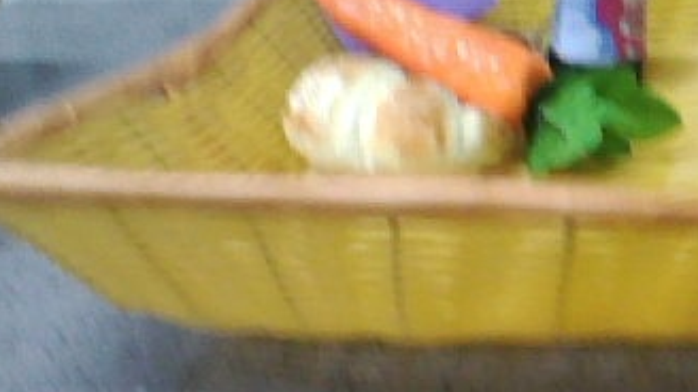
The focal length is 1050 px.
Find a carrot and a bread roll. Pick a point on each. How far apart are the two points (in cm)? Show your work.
Carrot: at (492, 73), depth ≈ 44.0 cm
Bread roll: at (360, 116), depth ≈ 40.2 cm
Offset across the image ≈ 5.7 cm
Depth offset = 44.0 − 40.2 = 3.8 cm
Straight-line distance = √(offset across the image² + depth offset²) = √(5.7² + 3.8²) = 6.9 cm
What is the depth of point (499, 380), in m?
0.328
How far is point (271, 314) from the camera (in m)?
0.312
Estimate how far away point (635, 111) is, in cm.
43.0
